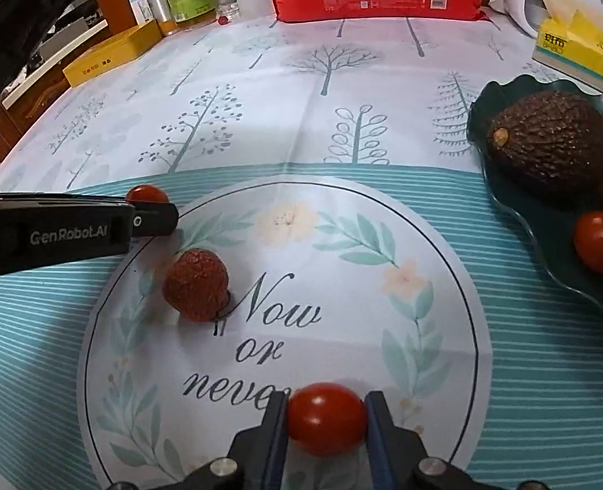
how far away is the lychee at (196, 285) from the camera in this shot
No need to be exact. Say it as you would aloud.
fourteen centimetres
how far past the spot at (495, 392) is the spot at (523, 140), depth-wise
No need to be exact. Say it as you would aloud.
two centimetres
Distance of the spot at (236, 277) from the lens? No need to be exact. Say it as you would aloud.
sixteen centimetres
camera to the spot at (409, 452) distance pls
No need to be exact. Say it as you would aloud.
seven centimetres
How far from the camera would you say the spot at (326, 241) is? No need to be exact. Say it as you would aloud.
seventeen centimetres
